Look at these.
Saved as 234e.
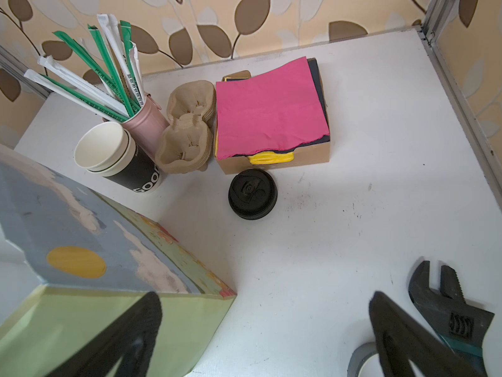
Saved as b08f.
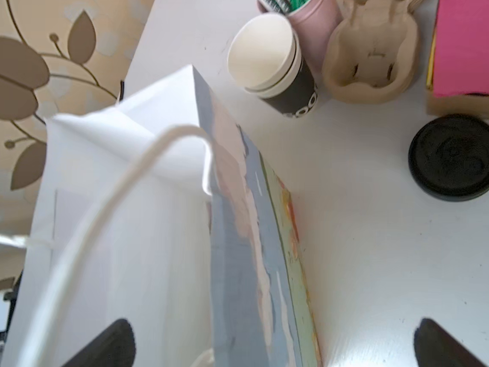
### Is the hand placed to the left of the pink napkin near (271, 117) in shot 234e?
Yes

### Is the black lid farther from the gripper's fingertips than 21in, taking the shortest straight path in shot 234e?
No

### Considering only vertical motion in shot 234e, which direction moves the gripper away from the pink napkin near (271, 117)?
Down

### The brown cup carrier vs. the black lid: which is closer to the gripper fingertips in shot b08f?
The black lid

